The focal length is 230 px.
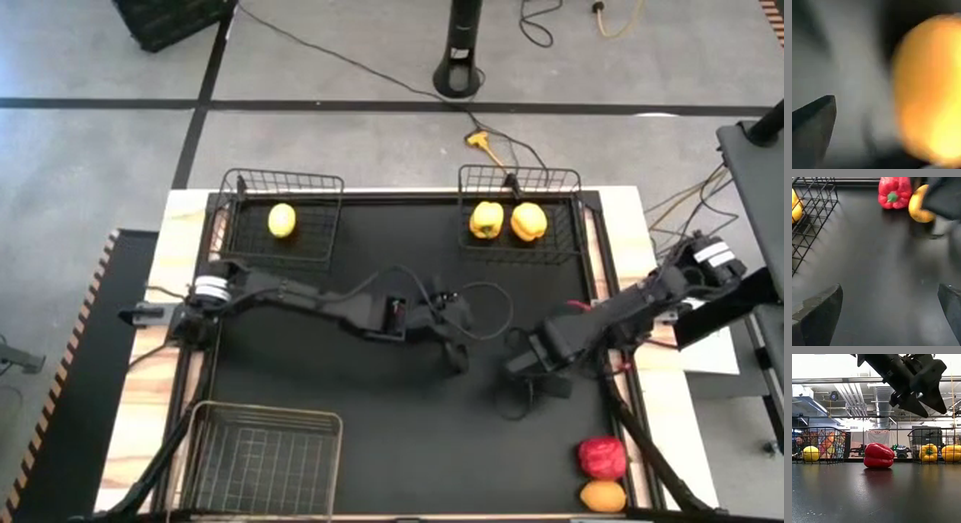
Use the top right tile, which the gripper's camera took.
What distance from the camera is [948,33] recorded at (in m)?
0.098

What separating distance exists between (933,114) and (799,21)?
0.081m

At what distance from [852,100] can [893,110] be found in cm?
3.3

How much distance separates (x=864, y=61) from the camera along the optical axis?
0.143m

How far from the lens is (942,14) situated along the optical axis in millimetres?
131

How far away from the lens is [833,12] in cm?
12.1

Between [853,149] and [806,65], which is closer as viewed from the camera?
[806,65]

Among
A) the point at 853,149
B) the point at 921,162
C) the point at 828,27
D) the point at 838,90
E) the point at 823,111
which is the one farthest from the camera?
the point at 921,162

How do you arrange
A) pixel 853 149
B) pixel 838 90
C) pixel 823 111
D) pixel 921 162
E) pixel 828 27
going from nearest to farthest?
pixel 823 111, pixel 828 27, pixel 838 90, pixel 853 149, pixel 921 162

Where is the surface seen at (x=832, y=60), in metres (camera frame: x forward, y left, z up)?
(0.139, 0.025, 0.014)

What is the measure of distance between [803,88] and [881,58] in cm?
5.0

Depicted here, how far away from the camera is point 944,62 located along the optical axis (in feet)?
0.313

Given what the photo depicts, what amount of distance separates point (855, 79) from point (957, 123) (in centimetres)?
7.4

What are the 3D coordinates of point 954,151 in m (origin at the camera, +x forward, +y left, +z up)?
(0.101, -0.034, -0.029)

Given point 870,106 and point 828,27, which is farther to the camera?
point 870,106

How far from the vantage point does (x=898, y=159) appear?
0.211m

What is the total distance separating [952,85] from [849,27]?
0.213ft

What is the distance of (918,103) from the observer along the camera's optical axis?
103 millimetres

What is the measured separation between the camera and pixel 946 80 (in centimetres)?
9.5

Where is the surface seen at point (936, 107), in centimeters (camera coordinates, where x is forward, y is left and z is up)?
(9.8, -2.6, -1.0)

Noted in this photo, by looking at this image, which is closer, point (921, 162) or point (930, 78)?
point (930, 78)

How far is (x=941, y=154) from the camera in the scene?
0.103 metres
